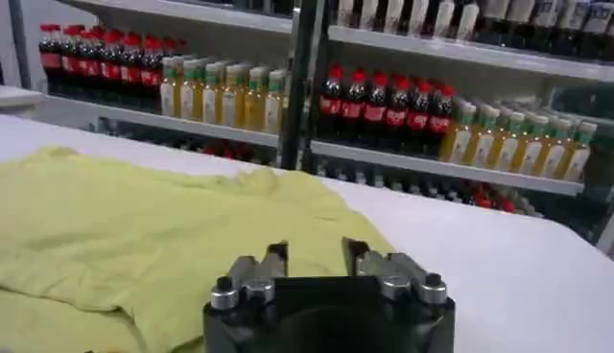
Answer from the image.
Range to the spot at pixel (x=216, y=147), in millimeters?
That's 1207 millimeters.

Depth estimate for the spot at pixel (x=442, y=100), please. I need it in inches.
39.4 inches from the camera.

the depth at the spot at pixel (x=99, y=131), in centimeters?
The depth is 131.7 centimeters.

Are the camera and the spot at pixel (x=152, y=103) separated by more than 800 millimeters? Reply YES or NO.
YES

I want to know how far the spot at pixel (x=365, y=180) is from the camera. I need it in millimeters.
Its depth is about 1156 millimeters.

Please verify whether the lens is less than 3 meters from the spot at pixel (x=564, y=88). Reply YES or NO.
YES

